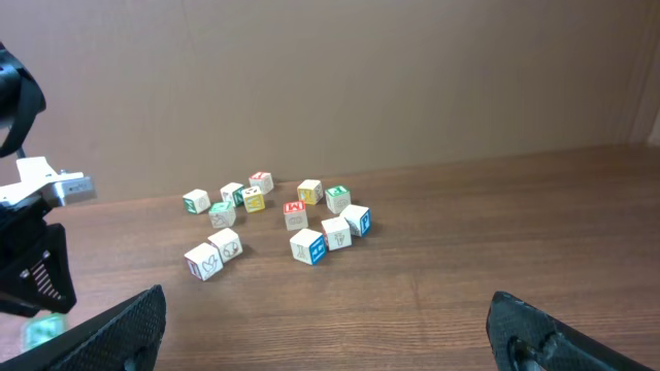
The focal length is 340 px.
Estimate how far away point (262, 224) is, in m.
0.512
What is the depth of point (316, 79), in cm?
56.5
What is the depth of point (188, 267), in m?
0.439
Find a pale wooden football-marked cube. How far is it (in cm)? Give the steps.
Pixel: (202, 257)
Endpoints: (190, 269), (218, 253)
Size in the image = sqrt((218 - 190)**2 + (269 - 253)**2) = 32 px
True size ~ 3.8 cm
Depth = focal length * true size / size in the image = 340 * 3.8 / 32 = 40.4 cm
